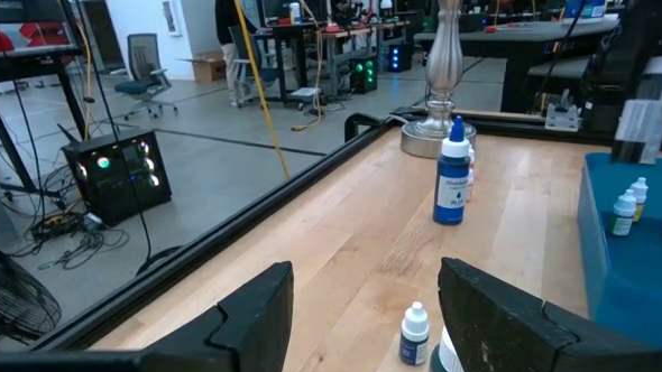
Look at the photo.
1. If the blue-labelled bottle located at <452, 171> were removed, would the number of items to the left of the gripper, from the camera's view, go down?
no
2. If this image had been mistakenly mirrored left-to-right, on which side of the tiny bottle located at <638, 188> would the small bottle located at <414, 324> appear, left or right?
right
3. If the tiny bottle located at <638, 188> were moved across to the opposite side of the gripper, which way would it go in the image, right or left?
left
